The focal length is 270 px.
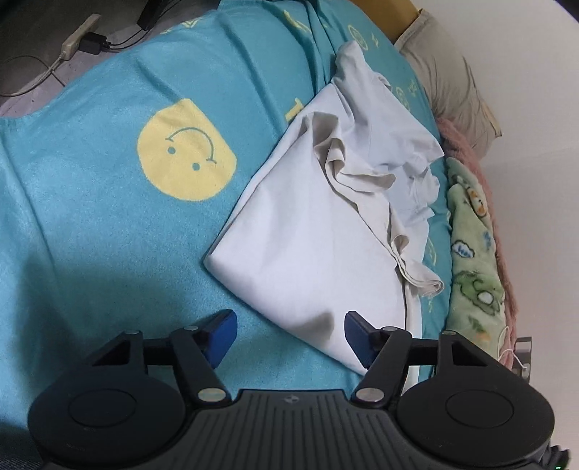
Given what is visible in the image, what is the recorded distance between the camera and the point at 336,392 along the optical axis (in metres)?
0.062

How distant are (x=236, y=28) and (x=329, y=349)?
1.114 feet

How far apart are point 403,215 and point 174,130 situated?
0.946 feet

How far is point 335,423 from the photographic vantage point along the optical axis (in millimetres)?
51

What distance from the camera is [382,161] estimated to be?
0.295m

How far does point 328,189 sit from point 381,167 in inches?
4.66

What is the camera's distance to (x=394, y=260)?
11.06 inches

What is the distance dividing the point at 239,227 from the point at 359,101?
0.771 feet

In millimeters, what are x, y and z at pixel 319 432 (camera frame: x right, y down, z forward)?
(6, 38, 48)

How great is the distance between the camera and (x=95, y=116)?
4.84 inches

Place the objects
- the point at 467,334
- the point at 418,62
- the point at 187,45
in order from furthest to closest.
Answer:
1. the point at 418,62
2. the point at 467,334
3. the point at 187,45

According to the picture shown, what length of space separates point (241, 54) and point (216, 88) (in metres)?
0.068

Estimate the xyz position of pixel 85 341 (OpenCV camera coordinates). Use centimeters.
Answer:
(-10.6, 4.6, 10.2)

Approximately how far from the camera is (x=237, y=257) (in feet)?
0.489

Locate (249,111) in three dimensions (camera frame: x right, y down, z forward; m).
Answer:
(-0.036, -0.120, 0.205)

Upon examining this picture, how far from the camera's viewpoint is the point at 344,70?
0.921ft

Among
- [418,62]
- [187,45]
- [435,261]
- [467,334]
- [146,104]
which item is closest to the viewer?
[146,104]

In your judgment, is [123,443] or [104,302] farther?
[104,302]

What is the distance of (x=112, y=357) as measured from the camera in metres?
0.076

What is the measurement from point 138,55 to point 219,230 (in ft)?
0.548

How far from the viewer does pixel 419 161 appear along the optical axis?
35.5cm

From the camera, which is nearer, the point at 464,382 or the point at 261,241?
the point at 464,382
